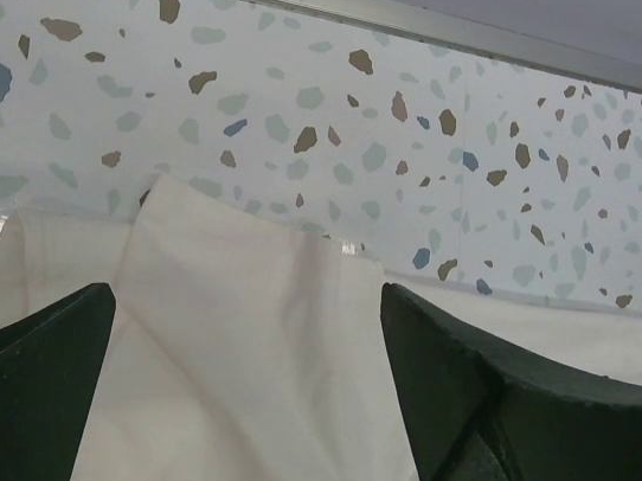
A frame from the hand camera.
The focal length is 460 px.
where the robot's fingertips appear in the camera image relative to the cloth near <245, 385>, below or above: above
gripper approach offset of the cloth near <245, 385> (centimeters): 2.7
